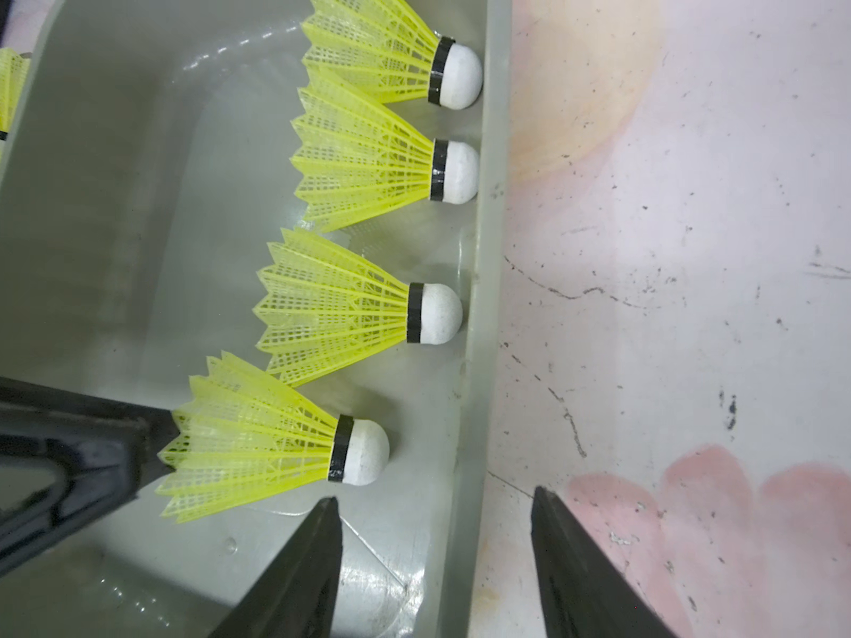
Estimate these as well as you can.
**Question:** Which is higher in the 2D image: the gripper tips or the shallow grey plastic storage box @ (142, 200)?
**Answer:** the shallow grey plastic storage box @ (142, 200)

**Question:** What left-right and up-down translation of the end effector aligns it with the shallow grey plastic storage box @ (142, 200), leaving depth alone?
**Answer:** left by 7.5in / up by 1.8in

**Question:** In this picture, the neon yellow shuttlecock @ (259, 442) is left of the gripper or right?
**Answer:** left

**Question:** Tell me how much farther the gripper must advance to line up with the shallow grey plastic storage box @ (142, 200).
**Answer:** 6.8in

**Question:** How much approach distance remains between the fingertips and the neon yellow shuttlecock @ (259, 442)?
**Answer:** 1.2in

